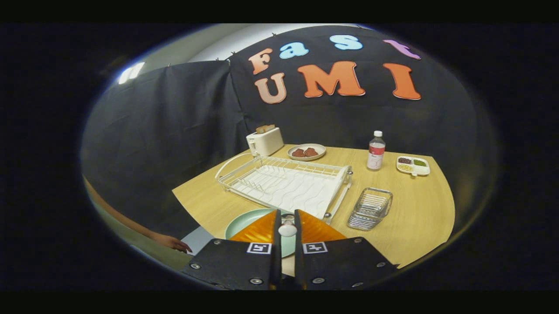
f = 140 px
Which one is closer to the lens, point (357, 145) or the basket at (370, 208), in this image?
the basket at (370, 208)
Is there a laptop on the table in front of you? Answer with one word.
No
The bottle at (376, 151) is how far from the camera in cm?
Close to 42.3 cm.
Estimate depth: the spot at (287, 228). Answer in cm.
9.9 cm or so.
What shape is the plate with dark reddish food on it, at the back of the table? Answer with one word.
Round
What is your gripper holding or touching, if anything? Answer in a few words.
Possibly a green plate's edge
